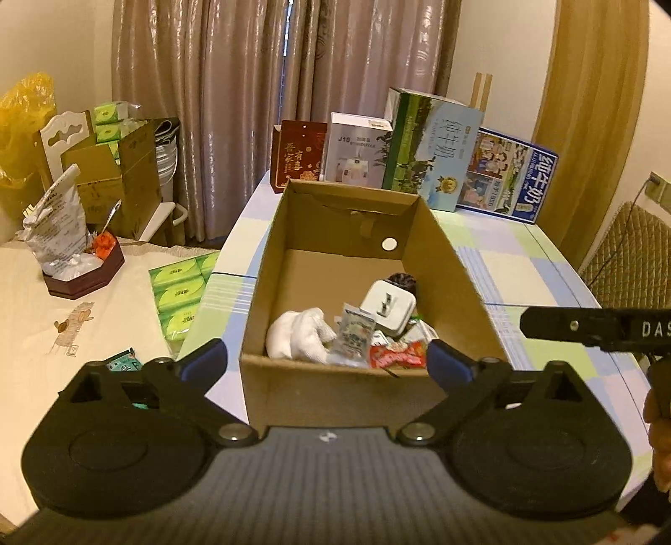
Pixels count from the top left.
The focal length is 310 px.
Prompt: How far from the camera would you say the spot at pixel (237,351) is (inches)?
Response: 14.1 in

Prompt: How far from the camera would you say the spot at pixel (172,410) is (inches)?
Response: 2.6 in

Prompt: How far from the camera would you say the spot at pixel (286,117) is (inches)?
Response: 56.4 in

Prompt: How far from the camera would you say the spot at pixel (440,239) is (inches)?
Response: 15.3 in

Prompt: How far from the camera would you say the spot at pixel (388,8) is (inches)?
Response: 43.6 in

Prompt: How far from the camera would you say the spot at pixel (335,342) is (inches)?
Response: 12.6 in

